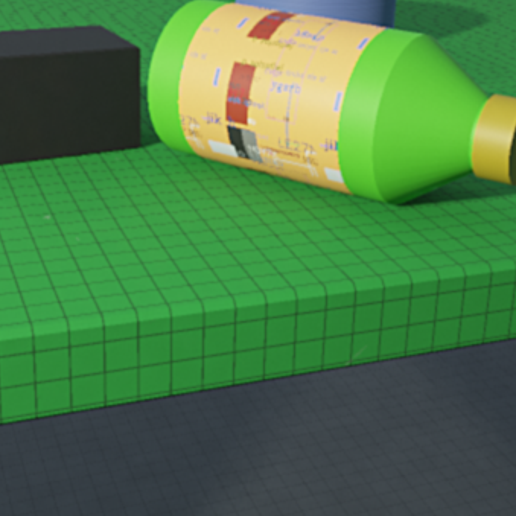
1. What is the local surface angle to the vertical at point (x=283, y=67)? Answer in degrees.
35
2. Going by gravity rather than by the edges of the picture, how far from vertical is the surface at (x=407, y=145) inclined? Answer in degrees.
2
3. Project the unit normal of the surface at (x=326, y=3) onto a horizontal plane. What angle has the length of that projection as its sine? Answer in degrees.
90
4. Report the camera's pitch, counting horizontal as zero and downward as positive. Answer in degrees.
24
